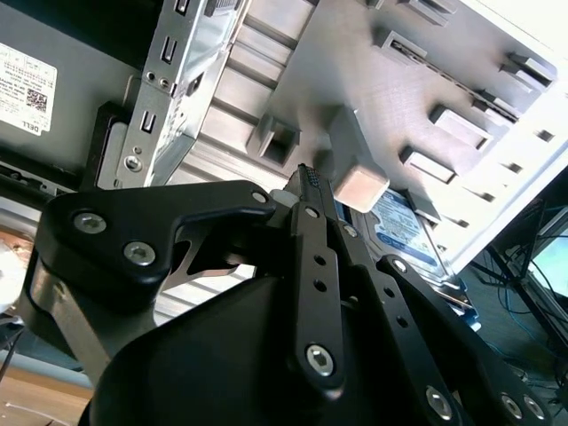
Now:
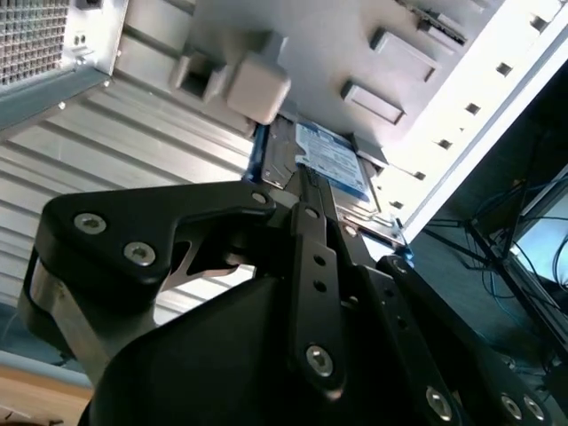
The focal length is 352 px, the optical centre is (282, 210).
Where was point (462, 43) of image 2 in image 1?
[514, 121]
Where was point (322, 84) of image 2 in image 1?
[383, 149]
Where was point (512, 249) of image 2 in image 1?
[529, 267]
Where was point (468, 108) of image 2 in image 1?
[510, 167]
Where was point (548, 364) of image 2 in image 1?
[561, 378]
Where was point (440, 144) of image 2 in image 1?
[483, 197]
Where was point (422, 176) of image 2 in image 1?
[466, 224]
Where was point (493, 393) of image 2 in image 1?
on the gripper
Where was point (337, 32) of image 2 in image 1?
[401, 107]
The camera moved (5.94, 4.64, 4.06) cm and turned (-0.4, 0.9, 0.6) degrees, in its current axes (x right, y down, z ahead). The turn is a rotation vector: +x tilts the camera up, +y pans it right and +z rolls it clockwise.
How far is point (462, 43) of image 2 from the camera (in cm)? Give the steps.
Match in image 1: (514, 121)
Lens distortion: small
Corrected for the turn = (514, 121) rotated by (0.4, -0.9, -0.6) degrees = (506, 117)
Parallax in y = 117 - 43 = 74 px
Pixels from centre = 117 - 210 = -93 px
Depth = (focal length * move down - pixels from centre * move ahead) / parallax = (352 * 4.64 - (-93) * 4.06) / 74 = (1633.28 - (-377.58)) / 74 = 2010.86 / 74 = 27.2 cm
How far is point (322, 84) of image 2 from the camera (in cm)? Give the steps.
Match in image 1: (383, 149)
Lens distortion: small
Corrected for the turn = (383, 149) rotated by (0.4, -0.9, -0.6) degrees = (377, 146)
Parallax in y = 146 - 84 = 62 px
Pixels from centre = 146 - 210 = -64 px
Depth = (focal length * move down - pixels from centre * move ahead) / parallax = (352 * 4.64 - (-64) * 4.06) / 62 = (1633.28 - (-259.84)) / 62 = 1893.12 / 62 = 30.5 cm
